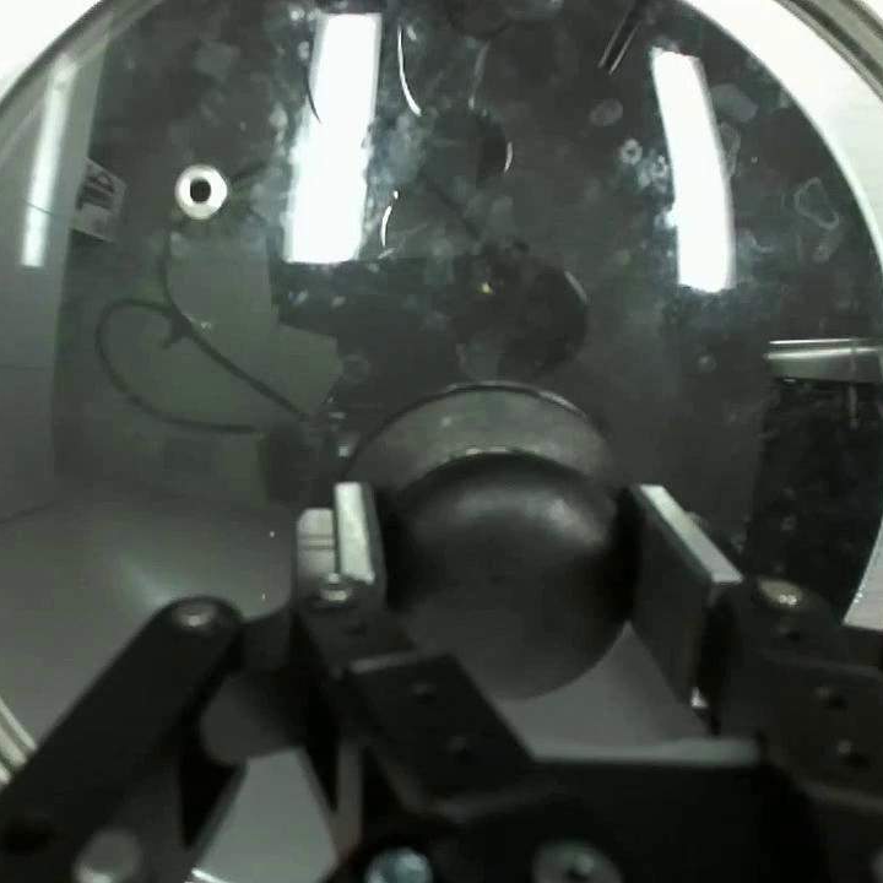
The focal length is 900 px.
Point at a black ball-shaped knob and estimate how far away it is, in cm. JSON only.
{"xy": [508, 613], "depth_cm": 15.7}
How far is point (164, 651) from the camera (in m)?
0.111
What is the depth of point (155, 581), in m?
0.217
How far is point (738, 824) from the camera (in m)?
0.088
